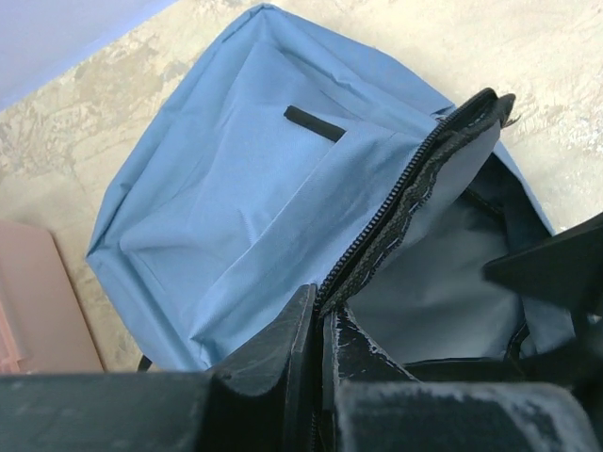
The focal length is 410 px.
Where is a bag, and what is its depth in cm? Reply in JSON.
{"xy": [317, 197], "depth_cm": 29.5}
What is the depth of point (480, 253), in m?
0.37
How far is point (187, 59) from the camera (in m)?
0.47
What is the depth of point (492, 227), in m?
0.37
